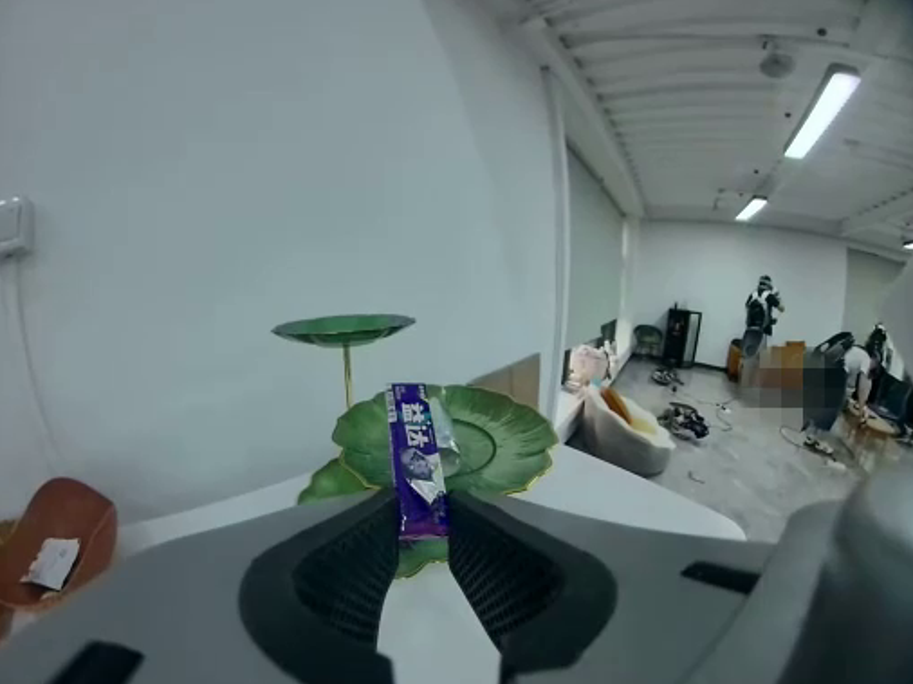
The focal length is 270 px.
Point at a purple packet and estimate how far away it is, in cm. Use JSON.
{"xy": [419, 475], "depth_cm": 11.2}
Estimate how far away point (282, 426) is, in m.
0.54
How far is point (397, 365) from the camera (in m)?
0.74
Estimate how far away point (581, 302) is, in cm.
225.3
